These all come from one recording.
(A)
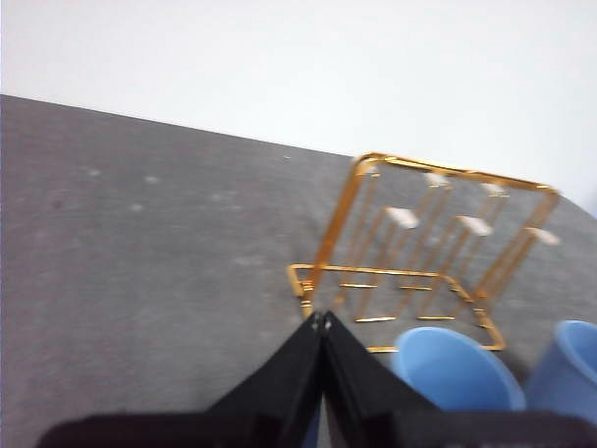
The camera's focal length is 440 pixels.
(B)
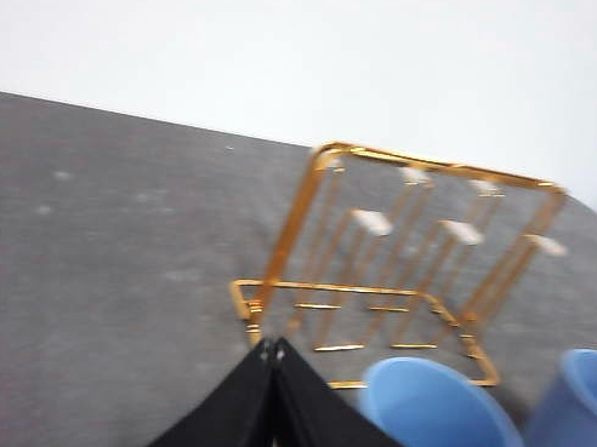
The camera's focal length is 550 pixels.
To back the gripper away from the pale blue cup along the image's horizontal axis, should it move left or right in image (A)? Left
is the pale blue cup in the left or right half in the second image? Right
